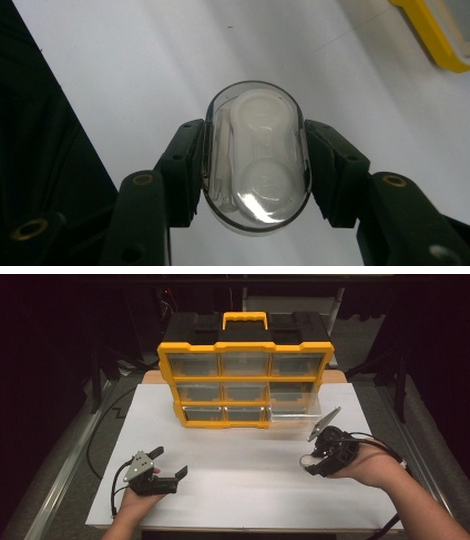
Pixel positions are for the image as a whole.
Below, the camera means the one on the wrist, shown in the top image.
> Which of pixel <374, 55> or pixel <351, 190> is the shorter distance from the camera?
Pixel <351, 190> is nearer.
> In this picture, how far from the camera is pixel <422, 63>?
Maybe 21.0 cm.
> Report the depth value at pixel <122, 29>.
Close to 21.3 cm.
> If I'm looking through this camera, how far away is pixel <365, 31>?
21.1 cm, roughly.
